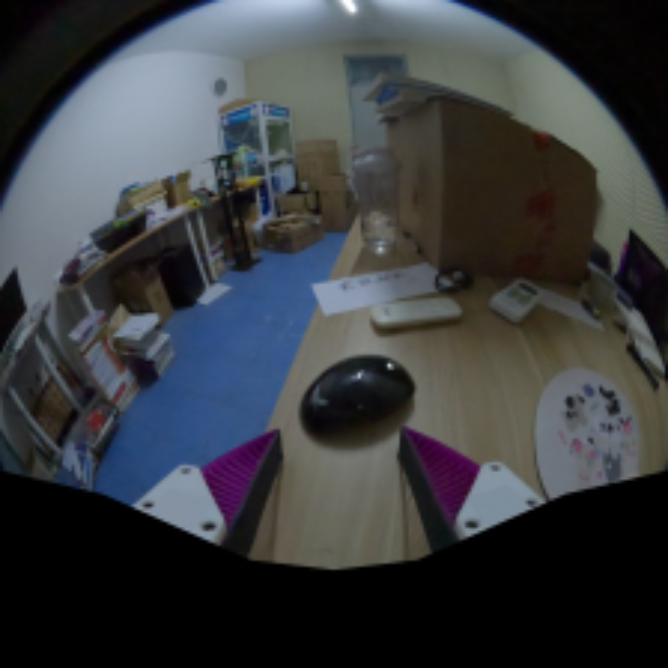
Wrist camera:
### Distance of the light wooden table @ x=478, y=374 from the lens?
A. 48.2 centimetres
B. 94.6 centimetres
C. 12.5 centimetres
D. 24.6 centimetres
D. 24.6 centimetres

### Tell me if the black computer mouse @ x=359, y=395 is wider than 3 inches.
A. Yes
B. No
B. No

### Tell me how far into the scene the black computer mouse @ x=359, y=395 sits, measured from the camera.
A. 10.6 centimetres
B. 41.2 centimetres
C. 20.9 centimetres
C. 20.9 centimetres

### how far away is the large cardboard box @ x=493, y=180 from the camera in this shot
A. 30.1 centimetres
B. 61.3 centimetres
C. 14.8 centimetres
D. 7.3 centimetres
A. 30.1 centimetres

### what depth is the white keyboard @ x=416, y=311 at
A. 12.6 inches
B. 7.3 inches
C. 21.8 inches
A. 12.6 inches

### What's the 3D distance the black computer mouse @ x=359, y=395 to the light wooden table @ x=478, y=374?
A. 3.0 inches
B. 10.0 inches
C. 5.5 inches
C. 5.5 inches

